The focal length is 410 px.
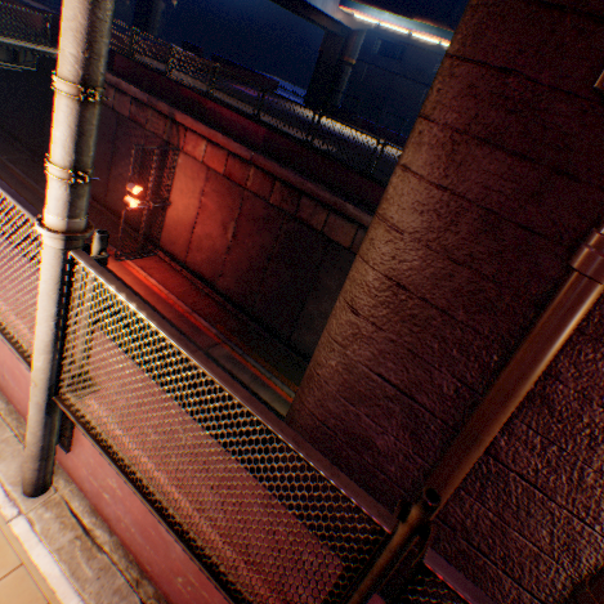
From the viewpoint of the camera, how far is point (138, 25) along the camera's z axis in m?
44.9

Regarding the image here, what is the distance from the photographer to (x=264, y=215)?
49.7ft

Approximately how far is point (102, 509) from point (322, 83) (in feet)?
124

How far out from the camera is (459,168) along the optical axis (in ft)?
8.81

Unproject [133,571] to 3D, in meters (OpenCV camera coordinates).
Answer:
(-1.23, 1.94, 3.29)

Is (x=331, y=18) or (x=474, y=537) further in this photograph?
(x=331, y=18)

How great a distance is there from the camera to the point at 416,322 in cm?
318

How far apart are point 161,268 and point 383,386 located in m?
16.1

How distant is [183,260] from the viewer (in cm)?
1831

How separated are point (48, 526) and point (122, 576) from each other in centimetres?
69

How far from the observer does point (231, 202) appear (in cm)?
1589

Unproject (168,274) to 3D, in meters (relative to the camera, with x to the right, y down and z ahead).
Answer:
(-5.69, -1.25, 17.77)

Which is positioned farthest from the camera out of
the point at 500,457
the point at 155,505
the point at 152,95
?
the point at 152,95

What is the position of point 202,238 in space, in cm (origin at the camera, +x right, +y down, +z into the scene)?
(-414, -273, 1728)

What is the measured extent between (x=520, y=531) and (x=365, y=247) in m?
2.40

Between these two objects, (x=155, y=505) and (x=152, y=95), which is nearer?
(x=155, y=505)

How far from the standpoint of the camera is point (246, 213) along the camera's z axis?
51.2 feet

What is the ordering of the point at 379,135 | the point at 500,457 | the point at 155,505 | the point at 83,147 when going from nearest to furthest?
the point at 83,147 < the point at 155,505 < the point at 500,457 < the point at 379,135

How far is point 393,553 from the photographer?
74.6 inches

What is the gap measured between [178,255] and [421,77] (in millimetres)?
35271

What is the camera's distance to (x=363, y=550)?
5.81 ft

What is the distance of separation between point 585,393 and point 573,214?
3.80ft

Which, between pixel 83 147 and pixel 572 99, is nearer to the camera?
pixel 83 147
